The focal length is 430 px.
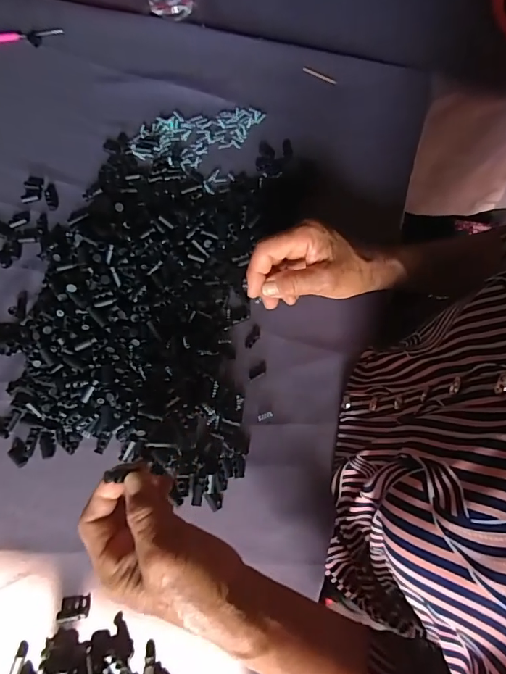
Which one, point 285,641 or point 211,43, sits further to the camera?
point 211,43

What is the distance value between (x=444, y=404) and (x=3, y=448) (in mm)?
372

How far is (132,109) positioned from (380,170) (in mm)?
300

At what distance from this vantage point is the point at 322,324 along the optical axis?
1.385 feet

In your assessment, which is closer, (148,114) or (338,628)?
(338,628)

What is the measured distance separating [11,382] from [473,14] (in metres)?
0.69

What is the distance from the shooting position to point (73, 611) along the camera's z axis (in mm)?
355

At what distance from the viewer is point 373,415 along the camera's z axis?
345 millimetres

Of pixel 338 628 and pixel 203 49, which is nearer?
pixel 338 628

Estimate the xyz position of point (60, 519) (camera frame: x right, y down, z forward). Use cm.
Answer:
(-16.9, 16.1, 38.2)

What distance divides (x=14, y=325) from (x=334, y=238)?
324 millimetres

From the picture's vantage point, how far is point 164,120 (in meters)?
0.51

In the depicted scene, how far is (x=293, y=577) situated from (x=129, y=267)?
0.32 meters

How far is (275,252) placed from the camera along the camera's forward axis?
1.183 ft

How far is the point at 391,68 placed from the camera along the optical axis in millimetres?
536

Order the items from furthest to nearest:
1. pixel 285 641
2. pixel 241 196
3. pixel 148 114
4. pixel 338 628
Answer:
pixel 148 114
pixel 241 196
pixel 338 628
pixel 285 641

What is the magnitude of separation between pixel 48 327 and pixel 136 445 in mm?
138

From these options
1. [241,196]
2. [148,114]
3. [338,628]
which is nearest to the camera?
[338,628]

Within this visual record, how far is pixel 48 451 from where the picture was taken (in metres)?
0.39

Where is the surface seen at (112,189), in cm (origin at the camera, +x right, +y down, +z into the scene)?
(-15.4, -16.2, 47.6)

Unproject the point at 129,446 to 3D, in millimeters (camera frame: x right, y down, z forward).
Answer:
(-109, 96, 382)

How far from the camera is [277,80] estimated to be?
1.732 feet

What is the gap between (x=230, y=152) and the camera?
0.50 metres
